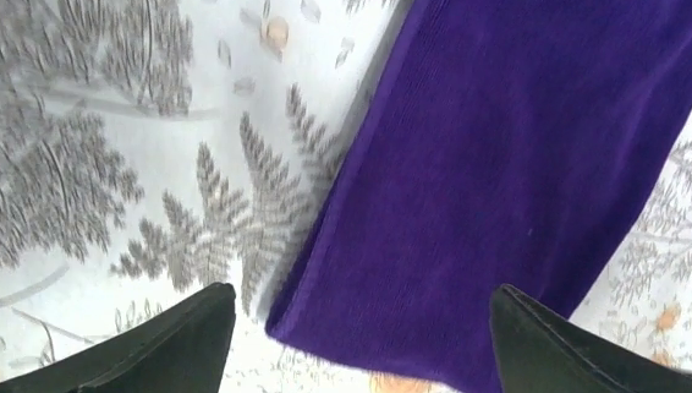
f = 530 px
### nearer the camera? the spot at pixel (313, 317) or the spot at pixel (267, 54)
The spot at pixel (267, 54)

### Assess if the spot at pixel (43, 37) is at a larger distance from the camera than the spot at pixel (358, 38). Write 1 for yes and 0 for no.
0

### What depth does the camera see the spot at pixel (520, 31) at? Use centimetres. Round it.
21 centimetres

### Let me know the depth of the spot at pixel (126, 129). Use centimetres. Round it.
17 centimetres

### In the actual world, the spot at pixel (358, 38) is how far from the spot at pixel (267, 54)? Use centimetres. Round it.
3 centimetres

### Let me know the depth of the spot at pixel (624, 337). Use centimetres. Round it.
30 centimetres

